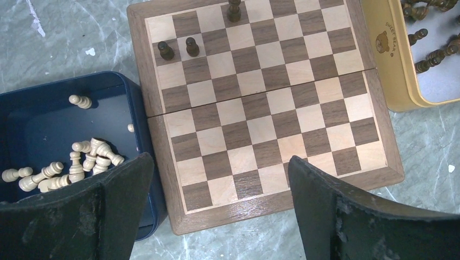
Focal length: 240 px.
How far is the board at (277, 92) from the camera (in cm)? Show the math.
Real size ≈ 28.6 cm
Endpoints: (148, 121), (376, 70)
Apparent size = √((376 − 148)² + (121 − 70)²) = 234 px
Distance from the camera = focal length × real size ÷ apparent size = 240 × 28.6 ÷ 234 = 29.3 cm
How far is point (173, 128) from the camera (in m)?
0.279
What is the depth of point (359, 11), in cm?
29.3
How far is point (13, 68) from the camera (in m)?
0.305
